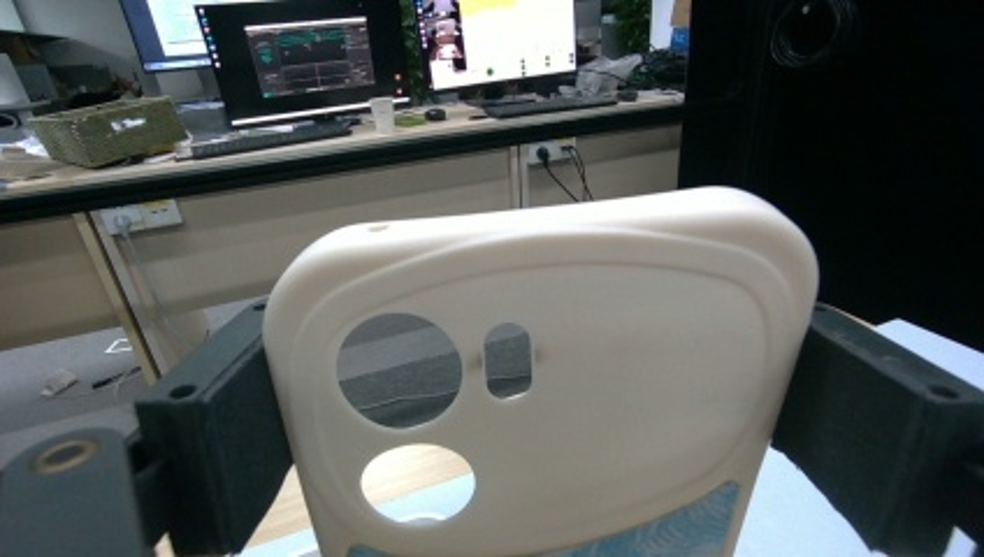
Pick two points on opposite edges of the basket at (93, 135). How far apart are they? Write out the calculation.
True size ≈ 37.6 cm
Edges: (45, 146), (177, 119)
Size in pixels = sqrt((177 - 45)^2 + (146 - 119)^2) = 135 px
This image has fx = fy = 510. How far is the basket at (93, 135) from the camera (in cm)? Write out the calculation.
Distance from the camera = focal length * true size / size in pixels = 510 * 37.6 / 135 = 142.0 cm
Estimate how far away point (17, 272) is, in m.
1.358
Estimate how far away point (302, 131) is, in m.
1.614
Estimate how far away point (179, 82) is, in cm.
485.2
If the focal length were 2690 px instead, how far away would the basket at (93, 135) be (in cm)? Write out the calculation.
Distance from the camera = focal length * true size / size in pixels = 2690 * 37.6 / 135 = 749.2 cm
